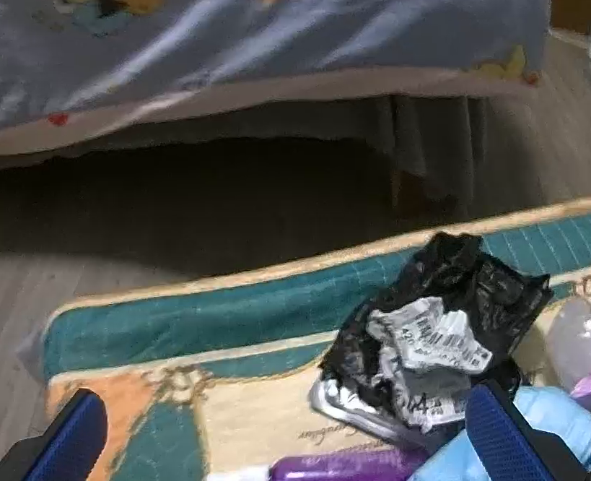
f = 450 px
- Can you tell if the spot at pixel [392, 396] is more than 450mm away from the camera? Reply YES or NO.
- NO.
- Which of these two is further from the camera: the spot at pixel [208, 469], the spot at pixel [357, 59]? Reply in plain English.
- The spot at pixel [357, 59] is further.
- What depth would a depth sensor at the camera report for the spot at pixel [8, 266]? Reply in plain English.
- Its depth is about 656mm.
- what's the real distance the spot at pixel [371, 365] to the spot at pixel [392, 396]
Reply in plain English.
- My estimate is 22mm.
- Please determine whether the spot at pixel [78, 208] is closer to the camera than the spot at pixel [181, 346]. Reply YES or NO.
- NO.
